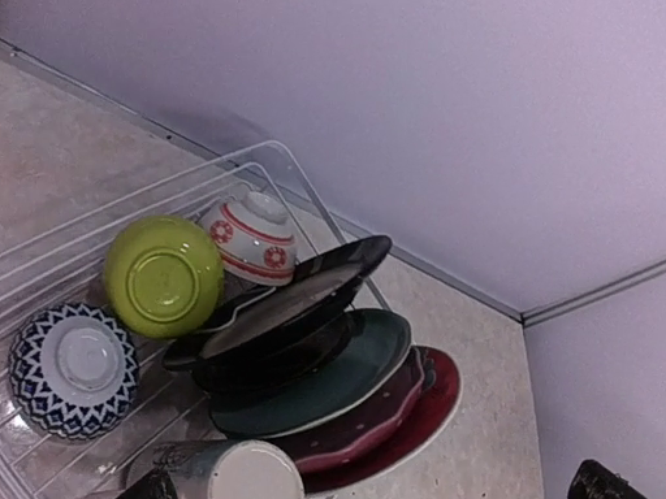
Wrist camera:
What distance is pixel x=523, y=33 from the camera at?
419 millimetres.

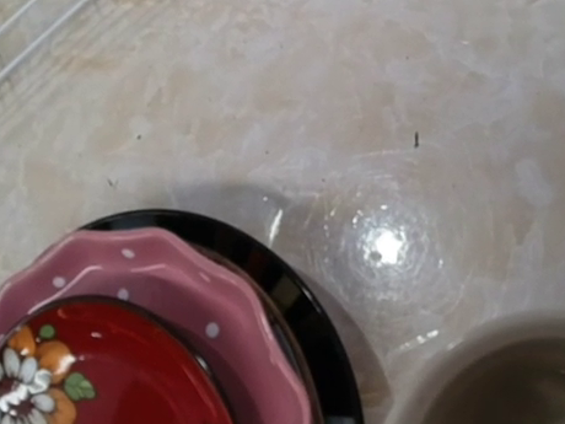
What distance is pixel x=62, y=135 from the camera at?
395 millimetres.

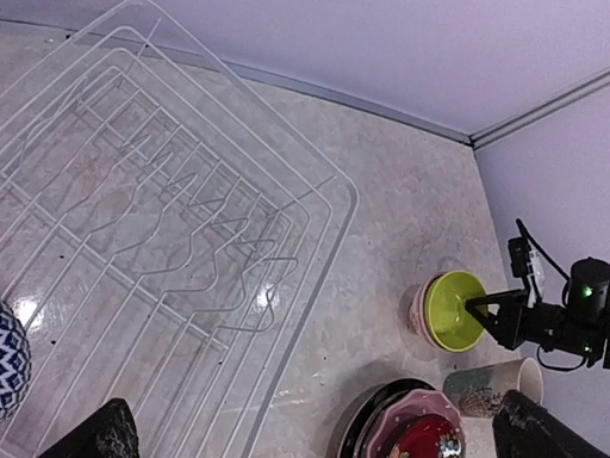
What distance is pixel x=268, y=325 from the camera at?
457 millimetres.

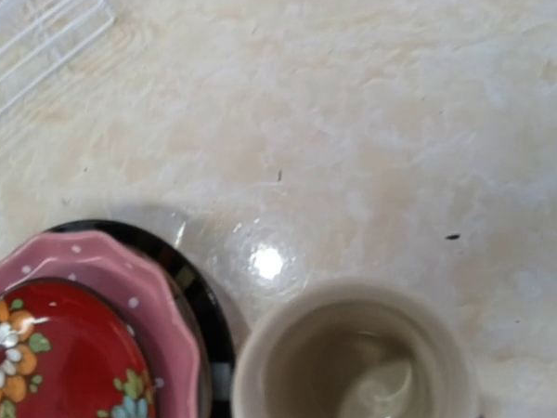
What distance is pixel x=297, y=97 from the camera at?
365 millimetres.

